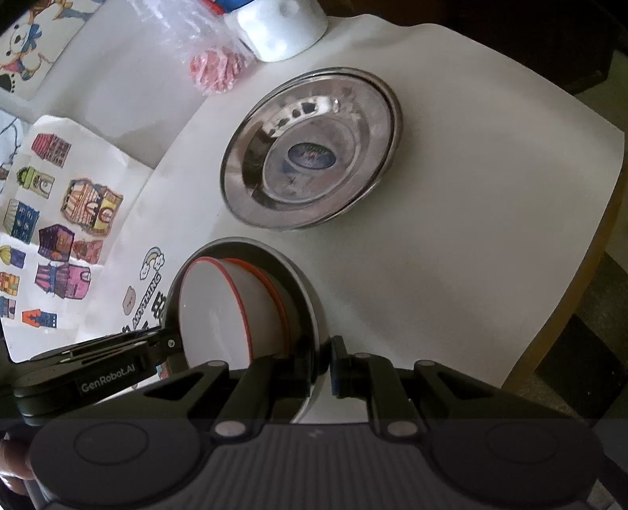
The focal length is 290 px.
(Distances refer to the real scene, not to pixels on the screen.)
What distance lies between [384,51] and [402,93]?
72 mm

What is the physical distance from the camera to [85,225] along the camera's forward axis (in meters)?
0.353

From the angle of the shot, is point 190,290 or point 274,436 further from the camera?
point 190,290

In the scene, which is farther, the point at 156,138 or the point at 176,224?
the point at 156,138

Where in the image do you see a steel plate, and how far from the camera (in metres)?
[301, 290], 0.138 metres

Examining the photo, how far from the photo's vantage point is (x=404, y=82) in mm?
225

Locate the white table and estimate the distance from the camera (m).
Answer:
[471,195], 0.180 m

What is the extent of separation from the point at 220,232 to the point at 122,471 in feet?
0.868

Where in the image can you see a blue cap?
[229, 2]

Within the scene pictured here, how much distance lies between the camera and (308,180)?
0.771 ft

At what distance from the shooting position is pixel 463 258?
0.174m

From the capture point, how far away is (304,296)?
0.138m

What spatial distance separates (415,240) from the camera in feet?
0.631

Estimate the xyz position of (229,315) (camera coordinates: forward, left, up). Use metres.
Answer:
(0.141, 0.042, -0.030)

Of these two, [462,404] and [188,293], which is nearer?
[462,404]

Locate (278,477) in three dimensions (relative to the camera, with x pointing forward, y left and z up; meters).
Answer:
(0.039, 0.006, -0.037)

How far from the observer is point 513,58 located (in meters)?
0.185

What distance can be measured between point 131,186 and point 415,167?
15.72 inches

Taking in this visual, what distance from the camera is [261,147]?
0.260 meters

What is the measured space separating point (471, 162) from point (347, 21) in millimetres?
264
